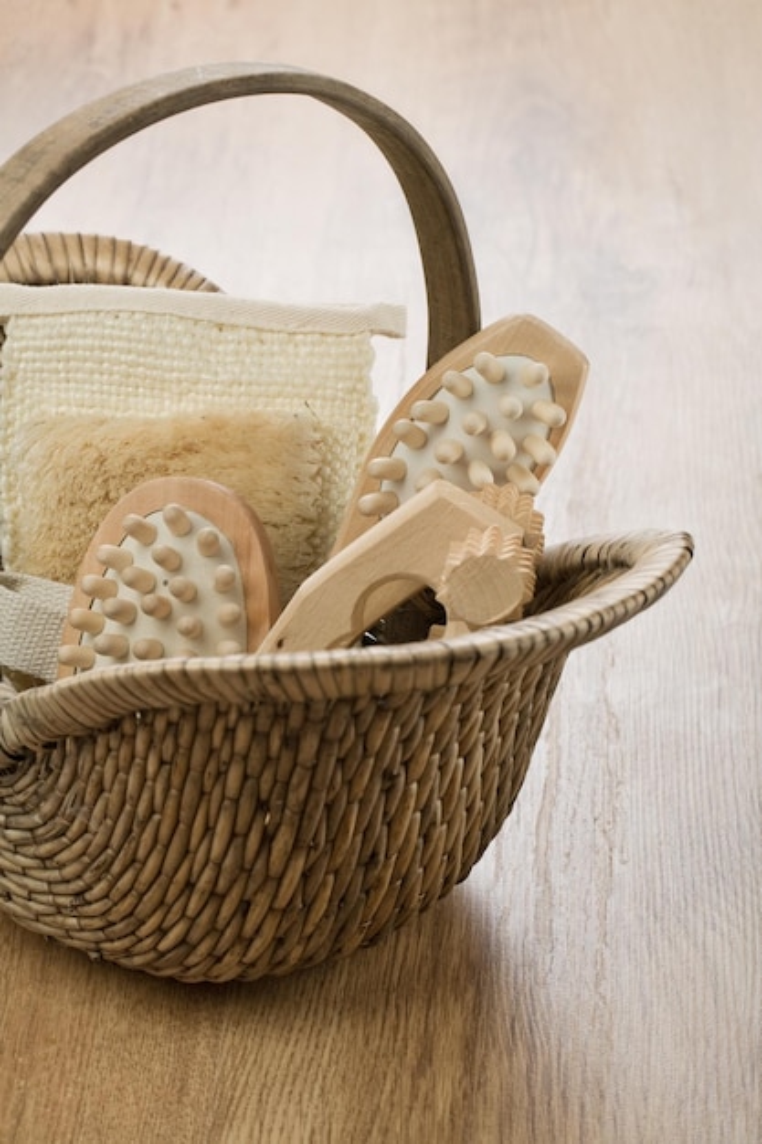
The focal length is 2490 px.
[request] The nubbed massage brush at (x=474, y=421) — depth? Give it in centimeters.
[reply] 98.3 cm
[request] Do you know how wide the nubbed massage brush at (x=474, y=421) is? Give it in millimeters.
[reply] 63 mm
